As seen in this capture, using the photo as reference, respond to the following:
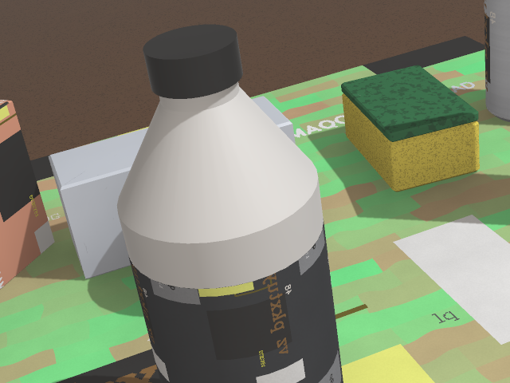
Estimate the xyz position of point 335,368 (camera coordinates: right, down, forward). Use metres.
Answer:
(0.030, 0.065, 0.327)

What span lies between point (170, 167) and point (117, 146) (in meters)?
0.221

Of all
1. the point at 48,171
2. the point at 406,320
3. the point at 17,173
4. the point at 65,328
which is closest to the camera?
the point at 406,320

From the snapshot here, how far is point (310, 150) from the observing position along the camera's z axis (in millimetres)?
585

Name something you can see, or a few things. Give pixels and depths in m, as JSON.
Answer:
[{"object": "sponge", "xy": [411, 128], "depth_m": 0.504}]

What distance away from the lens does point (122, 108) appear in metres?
2.607

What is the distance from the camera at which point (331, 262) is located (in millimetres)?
469

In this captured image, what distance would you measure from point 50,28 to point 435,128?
121.18 inches

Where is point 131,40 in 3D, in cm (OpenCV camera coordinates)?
(-43.6, -53.5, 313.3)

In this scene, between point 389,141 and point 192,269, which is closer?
point 192,269

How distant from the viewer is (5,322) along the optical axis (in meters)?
0.464

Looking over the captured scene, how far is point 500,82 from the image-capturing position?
56.6cm

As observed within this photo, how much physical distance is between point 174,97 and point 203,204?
0.034 meters

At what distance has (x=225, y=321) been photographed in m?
0.289

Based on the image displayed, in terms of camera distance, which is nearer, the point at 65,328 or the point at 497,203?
the point at 65,328

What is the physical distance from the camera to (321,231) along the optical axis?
30.2 centimetres

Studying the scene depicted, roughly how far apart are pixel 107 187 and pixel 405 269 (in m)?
0.162

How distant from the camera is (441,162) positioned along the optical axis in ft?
1.701
